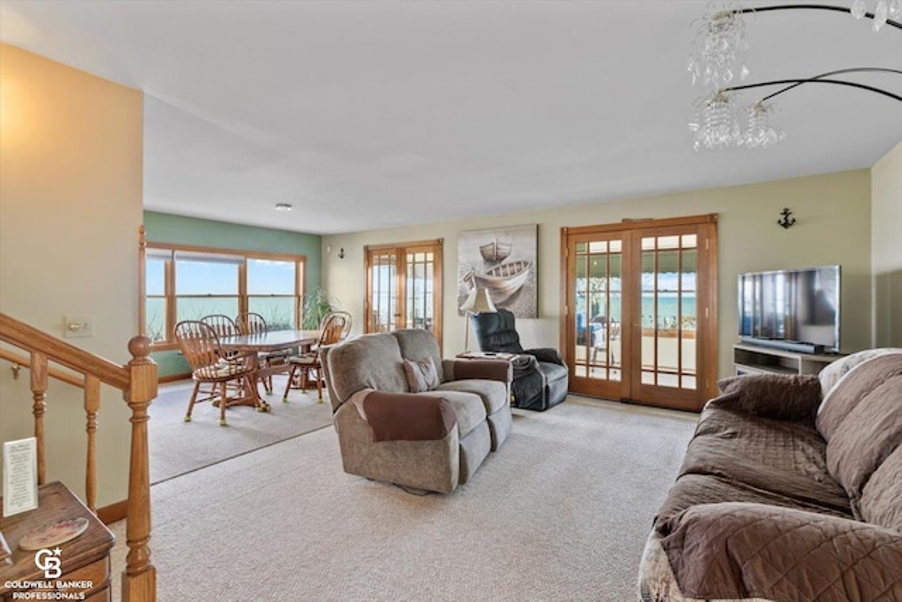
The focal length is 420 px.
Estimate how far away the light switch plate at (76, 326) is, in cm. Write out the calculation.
Endpoints: (62, 326), (94, 326)
Physical span ~ 16.6 cm
Span in the image = 94 - 62 = 32 px
Depth = focal length * physical span / span in the image = 420 * 16.6 / 32 = 217.9 cm
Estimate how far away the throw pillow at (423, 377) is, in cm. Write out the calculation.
Endpoints: (418, 360), (425, 391)
Physical span ~ 24.9 cm
Span in the image = sqrt((425 - 418)**2 + (391 - 360)**2) = 32 px
Depth = focal length * physical span / span in the image = 420 * 24.9 / 32 = 326.8 cm
